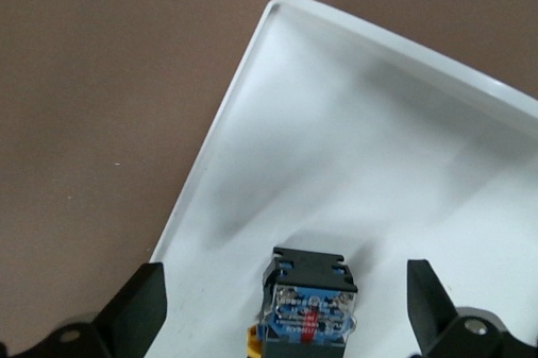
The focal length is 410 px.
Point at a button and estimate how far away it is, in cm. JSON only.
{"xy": [307, 303], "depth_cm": 16.3}
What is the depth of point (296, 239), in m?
0.192
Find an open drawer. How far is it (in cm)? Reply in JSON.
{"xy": [449, 182], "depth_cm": 19.1}
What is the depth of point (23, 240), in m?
0.249
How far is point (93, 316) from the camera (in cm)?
26.6
